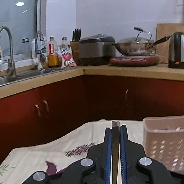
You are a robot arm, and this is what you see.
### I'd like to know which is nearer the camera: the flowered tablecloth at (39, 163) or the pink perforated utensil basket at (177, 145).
The pink perforated utensil basket

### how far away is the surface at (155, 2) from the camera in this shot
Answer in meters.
1.117 m

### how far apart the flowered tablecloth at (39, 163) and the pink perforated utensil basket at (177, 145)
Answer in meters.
0.385 m

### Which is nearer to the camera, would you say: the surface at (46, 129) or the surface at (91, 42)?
The surface at (46, 129)

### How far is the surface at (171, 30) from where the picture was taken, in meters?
1.080 m

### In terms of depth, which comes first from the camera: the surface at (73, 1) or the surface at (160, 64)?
The surface at (160, 64)

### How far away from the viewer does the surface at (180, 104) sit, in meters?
0.702 m

